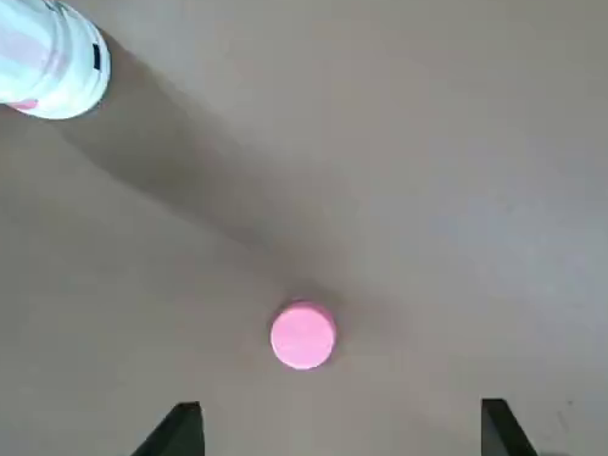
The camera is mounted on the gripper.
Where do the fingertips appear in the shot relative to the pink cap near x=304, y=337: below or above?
below
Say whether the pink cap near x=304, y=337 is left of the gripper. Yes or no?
yes
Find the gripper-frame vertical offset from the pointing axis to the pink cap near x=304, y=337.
22 millimetres down
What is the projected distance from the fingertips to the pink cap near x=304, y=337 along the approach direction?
around 132 millimetres
